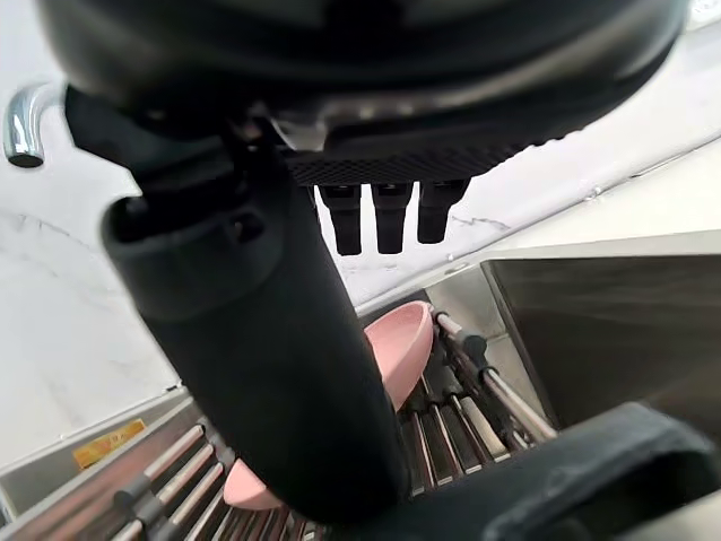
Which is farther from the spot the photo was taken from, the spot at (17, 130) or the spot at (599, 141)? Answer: the spot at (599, 141)
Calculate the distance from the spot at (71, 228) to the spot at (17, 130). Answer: 0.331m
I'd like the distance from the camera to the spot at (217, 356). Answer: 0.055m
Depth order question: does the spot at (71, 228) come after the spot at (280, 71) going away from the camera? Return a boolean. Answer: true
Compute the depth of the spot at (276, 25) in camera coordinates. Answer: 0.041m
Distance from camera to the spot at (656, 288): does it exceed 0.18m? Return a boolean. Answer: false
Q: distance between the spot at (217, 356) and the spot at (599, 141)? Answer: 0.586m
